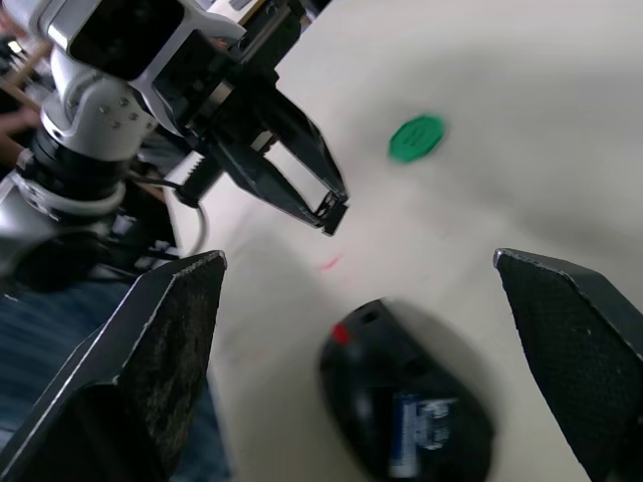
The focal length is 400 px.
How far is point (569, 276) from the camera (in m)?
0.073
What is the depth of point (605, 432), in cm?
6.4
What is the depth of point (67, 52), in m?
0.153
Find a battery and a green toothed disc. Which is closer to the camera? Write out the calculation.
Battery: pixel (410, 431), depth ≈ 16.6 cm
Green toothed disc: pixel (416, 138), depth ≈ 31.0 cm
Comparison: 16.6 < 31.0
Closer to the camera: battery
